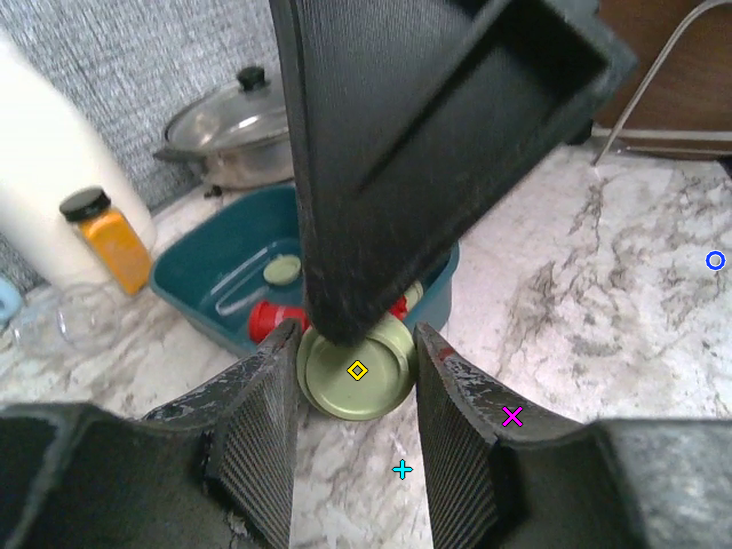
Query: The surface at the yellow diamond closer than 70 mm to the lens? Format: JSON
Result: {"value": false}
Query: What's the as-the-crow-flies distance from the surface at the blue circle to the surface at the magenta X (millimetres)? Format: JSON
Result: {"value_mm": 366}
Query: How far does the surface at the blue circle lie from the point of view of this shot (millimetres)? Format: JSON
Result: {"value_mm": 342}
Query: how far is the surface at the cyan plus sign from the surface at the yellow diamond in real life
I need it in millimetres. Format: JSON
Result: {"value_mm": 170}
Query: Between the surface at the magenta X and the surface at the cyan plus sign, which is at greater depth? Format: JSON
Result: {"value": "surface at the cyan plus sign"}
